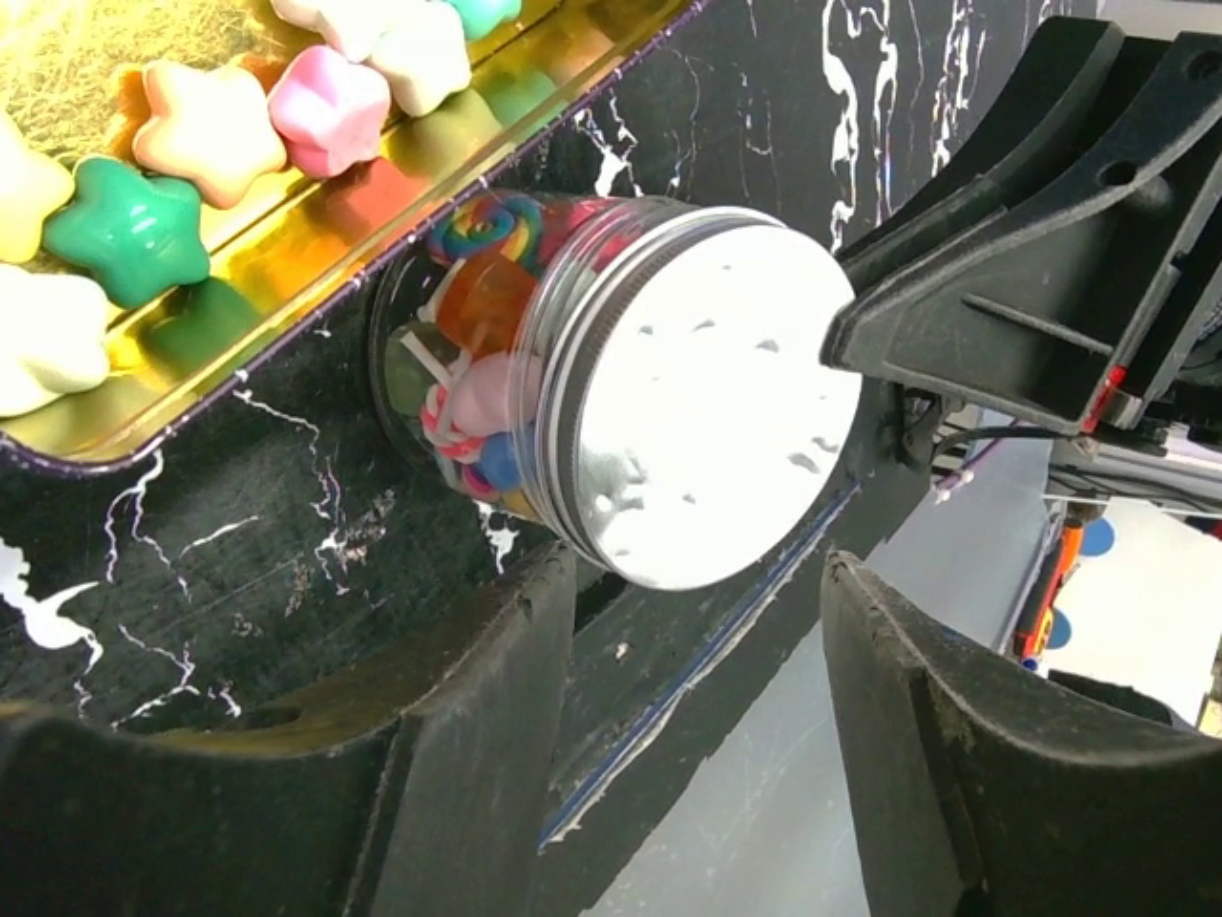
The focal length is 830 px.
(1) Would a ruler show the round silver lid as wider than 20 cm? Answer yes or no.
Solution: no
